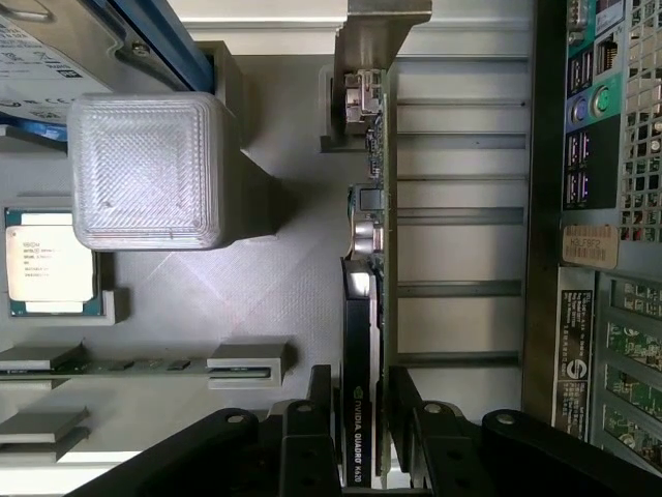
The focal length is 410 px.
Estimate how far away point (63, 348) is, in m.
0.21
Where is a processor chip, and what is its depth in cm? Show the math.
Position in the image: (49, 264)
Edge pixels: (7, 268), (93, 268)
Apparent size = 93 − 7 = 86 px
Physical size ≈ 4.2 cm
Distance = focal length × physical size ÷ apparent size = 410 × 4.2 ÷ 86 = 20.0 cm
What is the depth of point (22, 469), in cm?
22.7
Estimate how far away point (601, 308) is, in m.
0.20
